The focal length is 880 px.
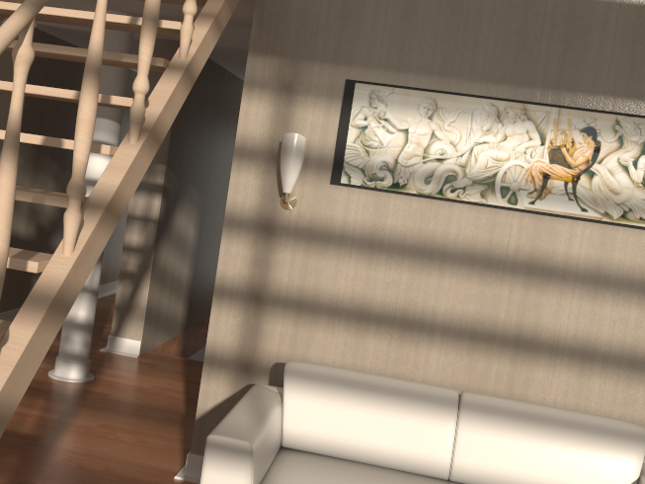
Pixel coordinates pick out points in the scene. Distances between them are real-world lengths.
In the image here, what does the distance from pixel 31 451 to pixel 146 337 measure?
2.50 metres

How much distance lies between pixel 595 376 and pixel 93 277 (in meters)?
3.15

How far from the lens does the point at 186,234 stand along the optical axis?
7.39 meters

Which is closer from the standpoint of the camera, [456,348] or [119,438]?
[456,348]

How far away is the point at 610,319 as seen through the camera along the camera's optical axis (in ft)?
13.1

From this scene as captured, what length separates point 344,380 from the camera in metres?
3.69

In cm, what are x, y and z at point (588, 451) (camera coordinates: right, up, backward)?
(104, -82, -356)

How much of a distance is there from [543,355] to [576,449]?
56cm

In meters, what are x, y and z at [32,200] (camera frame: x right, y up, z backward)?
(-0.85, 0.12, -2.51)

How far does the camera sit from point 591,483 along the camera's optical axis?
11.6 ft

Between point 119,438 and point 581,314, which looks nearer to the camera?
point 581,314

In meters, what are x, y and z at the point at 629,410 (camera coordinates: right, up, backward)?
(1.34, -0.74, -4.00)

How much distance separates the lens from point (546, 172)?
3971mm

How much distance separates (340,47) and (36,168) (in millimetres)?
3815

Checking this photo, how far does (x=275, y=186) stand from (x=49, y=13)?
132 centimetres

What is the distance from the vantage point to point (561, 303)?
401 cm

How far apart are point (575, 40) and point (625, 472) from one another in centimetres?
183

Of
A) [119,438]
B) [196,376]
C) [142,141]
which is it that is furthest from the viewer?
[196,376]

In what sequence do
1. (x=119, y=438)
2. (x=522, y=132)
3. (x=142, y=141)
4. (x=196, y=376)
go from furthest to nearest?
(x=196, y=376)
(x=119, y=438)
(x=522, y=132)
(x=142, y=141)

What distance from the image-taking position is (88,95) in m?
2.34

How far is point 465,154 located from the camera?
13.1ft

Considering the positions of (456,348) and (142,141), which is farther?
(456,348)

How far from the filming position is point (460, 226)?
4.04m
